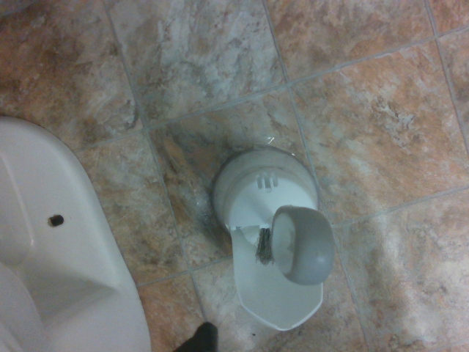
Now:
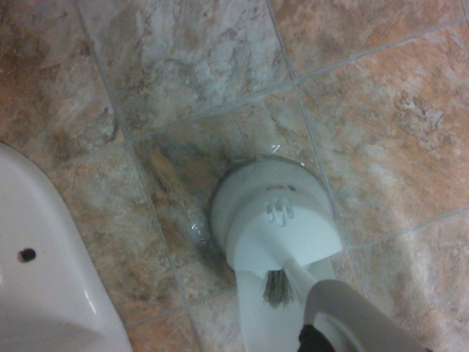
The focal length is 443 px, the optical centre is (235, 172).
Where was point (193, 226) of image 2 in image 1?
[198, 203]
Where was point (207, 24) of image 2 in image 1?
[216, 34]
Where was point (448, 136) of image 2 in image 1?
[417, 135]
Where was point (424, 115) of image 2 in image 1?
[397, 117]
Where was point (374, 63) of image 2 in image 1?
[356, 72]
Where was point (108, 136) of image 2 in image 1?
[129, 123]
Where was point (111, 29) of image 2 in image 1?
[136, 34]
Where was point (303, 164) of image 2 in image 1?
[293, 154]
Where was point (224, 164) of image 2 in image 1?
[226, 152]
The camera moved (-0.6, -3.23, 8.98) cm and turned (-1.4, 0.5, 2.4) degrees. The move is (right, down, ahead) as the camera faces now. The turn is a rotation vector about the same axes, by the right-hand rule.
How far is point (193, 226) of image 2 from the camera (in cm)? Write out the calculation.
Match in image 1: (198, 203)
Lens distortion: small
With the camera's turn undone = (198, 203) rotated by (1.4, -0.5, -2.4) degrees = (195, 194)
Shift in y = 194 - 226 = -32 px
Pixels from centre = 194 - 172 = 22 px
Depth = (focal length * move down - pixels from centre * move ahead) / shift = (443 * (-3.23) - 22 * 8.98) / (-32) = (-1430.89 - 197.56) / (-32) = -1628.45 / (-32) = 50.9 cm
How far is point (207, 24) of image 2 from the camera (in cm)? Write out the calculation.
Match in image 1: (216, 34)
Lens distortion: small
With the camera's turn undone = (216, 34) rotated by (1.4, -0.5, -2.4) degrees = (206, 23)
Shift in x = 206 - 207 = -1 px, too small to triangulate
Estimated depth ≈ 49.3 cm
